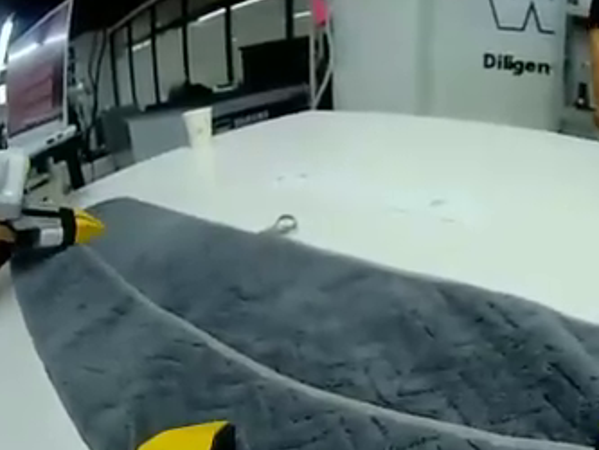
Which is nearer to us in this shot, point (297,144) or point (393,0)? point (297,144)
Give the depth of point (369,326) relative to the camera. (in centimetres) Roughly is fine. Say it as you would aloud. twenty-three centimetres
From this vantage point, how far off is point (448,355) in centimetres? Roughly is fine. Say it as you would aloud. nineteen centimetres
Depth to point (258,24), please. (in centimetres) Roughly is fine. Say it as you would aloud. three hundred eighty-four centimetres
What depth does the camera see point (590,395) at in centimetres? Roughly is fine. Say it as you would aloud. fourteen centimetres
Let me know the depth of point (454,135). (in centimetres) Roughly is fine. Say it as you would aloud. seventy-two centimetres
